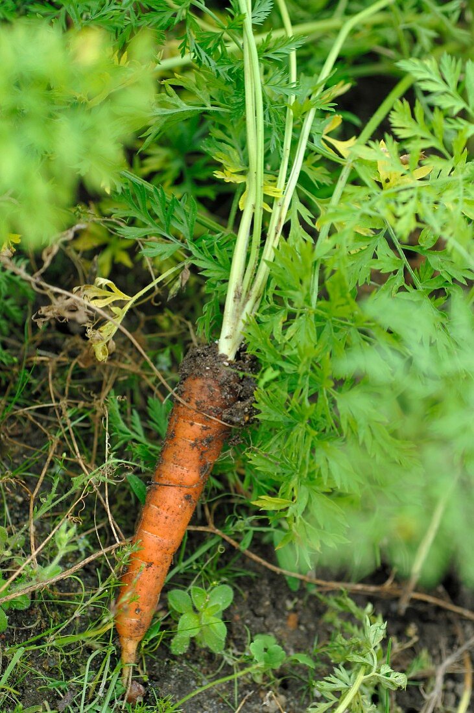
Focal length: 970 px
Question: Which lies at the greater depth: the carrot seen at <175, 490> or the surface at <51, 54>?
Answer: carrot seen at <175, 490>

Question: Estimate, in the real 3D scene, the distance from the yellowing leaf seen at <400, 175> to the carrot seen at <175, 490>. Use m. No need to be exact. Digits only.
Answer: 0.19

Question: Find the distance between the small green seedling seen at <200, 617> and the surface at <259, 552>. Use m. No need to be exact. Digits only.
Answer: 0.07

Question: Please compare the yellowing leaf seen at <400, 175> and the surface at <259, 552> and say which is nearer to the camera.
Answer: yellowing leaf seen at <400, 175>

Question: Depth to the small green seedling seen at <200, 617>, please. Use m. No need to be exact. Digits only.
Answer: 0.48

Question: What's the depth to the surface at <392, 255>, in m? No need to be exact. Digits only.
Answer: 0.46

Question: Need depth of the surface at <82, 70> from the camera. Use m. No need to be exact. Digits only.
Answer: 0.43

